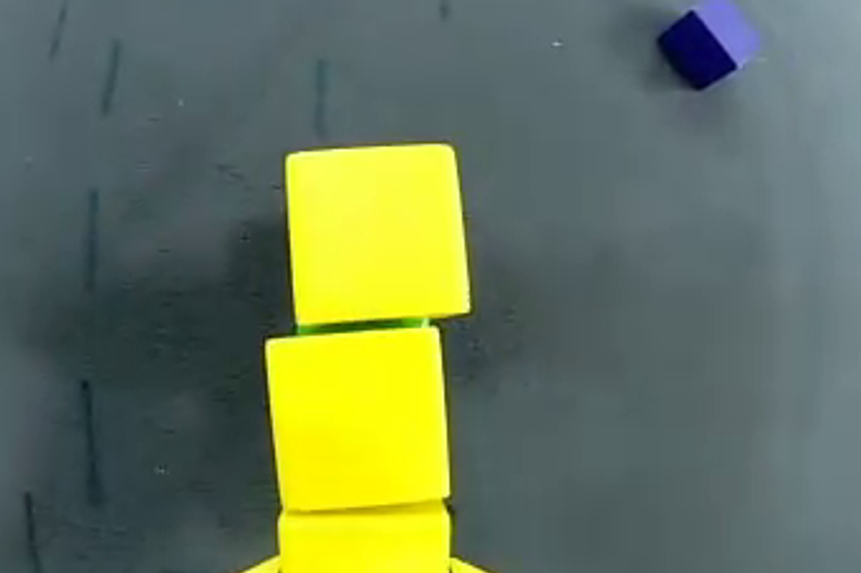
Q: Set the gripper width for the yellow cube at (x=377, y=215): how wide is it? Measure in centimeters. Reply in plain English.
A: The span of the yellow cube at (x=377, y=215) from edge to edge is 2.9 cm.
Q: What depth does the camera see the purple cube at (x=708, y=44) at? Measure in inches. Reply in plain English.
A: From the lens, the purple cube at (x=708, y=44) is about 6.0 in away.
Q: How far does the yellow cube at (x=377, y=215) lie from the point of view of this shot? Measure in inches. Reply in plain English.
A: The yellow cube at (x=377, y=215) is at a depth of 3.5 in.
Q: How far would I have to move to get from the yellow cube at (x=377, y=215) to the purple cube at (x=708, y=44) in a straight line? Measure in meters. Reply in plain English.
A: The real-world distance between the yellow cube at (x=377, y=215) and the purple cube at (x=708, y=44) is approximately 0.184 m.
